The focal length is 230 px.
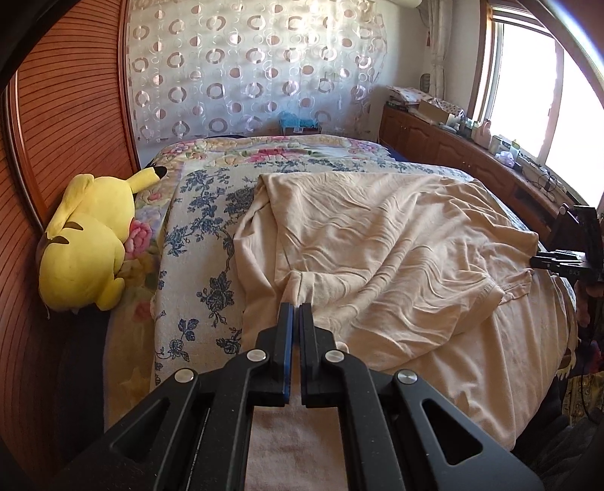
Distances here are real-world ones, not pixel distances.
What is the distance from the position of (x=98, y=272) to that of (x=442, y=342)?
0.545 meters

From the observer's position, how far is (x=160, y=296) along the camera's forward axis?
162 mm

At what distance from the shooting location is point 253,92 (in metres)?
1.534

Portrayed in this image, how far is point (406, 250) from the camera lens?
20.8cm

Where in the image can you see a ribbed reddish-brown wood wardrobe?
[71,125]

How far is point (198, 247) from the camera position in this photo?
0.203 m

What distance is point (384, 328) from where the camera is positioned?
145 millimetres

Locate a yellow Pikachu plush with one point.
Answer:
(87, 241)

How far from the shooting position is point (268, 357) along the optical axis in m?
0.076

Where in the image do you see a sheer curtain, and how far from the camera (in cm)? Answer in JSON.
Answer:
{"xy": [256, 71], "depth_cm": 141.0}

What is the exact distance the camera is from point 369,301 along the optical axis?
161 mm

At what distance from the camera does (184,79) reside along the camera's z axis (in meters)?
1.270

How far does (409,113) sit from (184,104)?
1.903 metres

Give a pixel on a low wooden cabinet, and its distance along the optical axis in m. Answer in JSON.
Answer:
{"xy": [446, 147], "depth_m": 1.319}

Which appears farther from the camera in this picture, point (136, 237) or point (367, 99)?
point (367, 99)

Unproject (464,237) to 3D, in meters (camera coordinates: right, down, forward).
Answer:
(0.213, -0.021, 0.237)

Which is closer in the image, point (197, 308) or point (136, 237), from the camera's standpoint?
point (197, 308)

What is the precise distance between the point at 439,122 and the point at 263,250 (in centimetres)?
191.3

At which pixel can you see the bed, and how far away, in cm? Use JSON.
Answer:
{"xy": [196, 241], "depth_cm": 20.8}

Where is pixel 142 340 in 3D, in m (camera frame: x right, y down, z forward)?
(-0.291, 0.163, 0.347)

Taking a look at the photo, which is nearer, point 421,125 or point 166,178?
point 166,178

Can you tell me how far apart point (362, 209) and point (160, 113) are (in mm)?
1984
